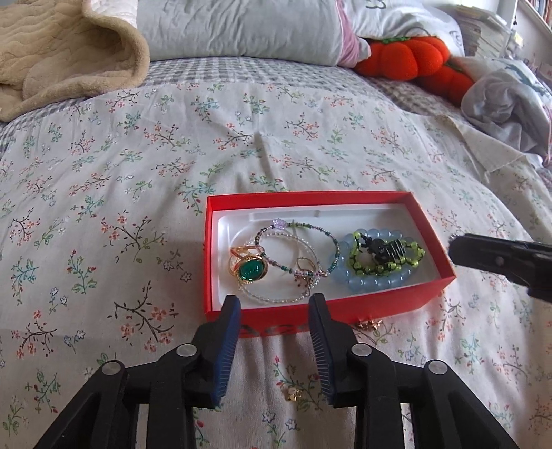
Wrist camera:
**Question:** With only the camera's flash lighting them and equally reflective surfaces, which should I tell someone will look brighter, the green stone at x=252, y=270 or the orange plush toy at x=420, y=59?
**Answer:** the green stone

**Question:** If the image were flipped so that left becomes right, which side of the orange plush toy would the green stone be on, right or left?
**Answer:** right

**Question:** Suppose the robot spins its wrist half a turn around the camera's viewing axis. Would the orange plush toy then appear right or left of the green stone?
**Answer:** left

**Question:** Subtracting the camera distance of the green stone from that of the orange plush toy, is the result positive or negative?
**Answer:** positive

**Question:** If a scanner read this picture from top to bottom, which of the green stone or the orange plush toy would get scanned last?
**Answer:** the green stone

